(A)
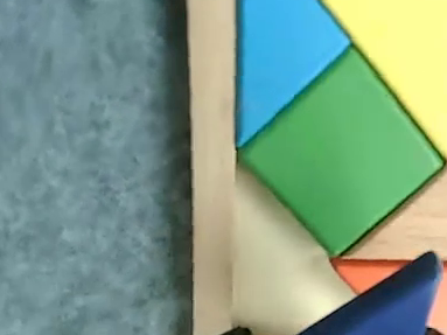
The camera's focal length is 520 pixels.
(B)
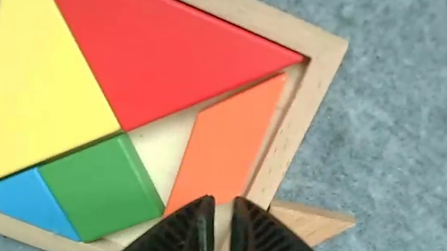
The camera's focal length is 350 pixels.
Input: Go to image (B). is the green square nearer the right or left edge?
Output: left
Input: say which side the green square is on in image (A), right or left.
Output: right
